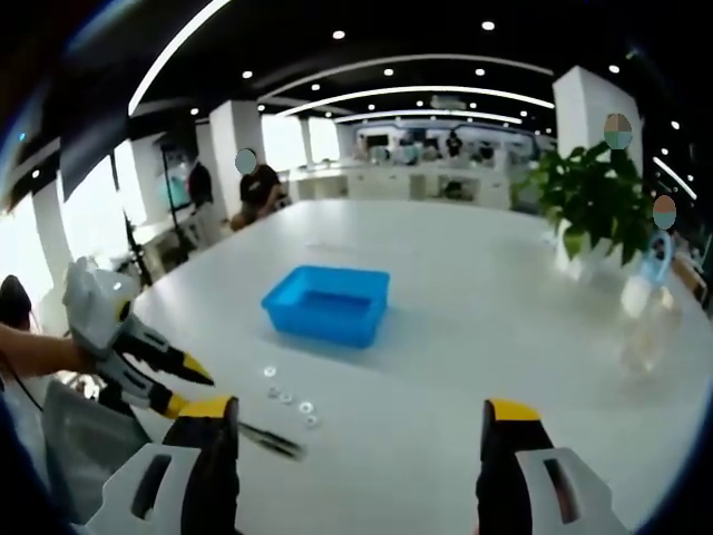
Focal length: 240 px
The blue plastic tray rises 6 centimeters from the work surface.
